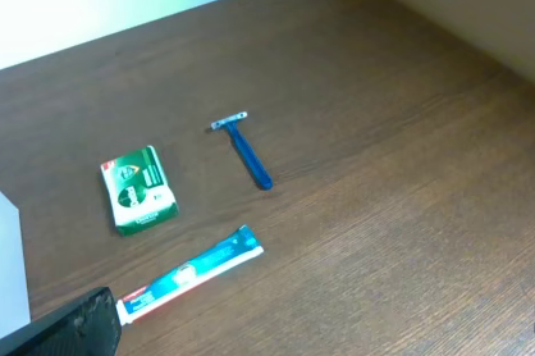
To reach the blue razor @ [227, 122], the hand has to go left.
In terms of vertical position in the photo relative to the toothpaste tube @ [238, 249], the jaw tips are further down.
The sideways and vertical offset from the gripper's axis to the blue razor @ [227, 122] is 11.0 centimeters left and 9.6 centimeters down.
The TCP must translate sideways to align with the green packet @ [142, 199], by 17.0 centimeters left.
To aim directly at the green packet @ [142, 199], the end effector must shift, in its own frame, down.
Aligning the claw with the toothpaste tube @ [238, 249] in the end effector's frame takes 7.3 centimeters left and 16.4 centimeters down.
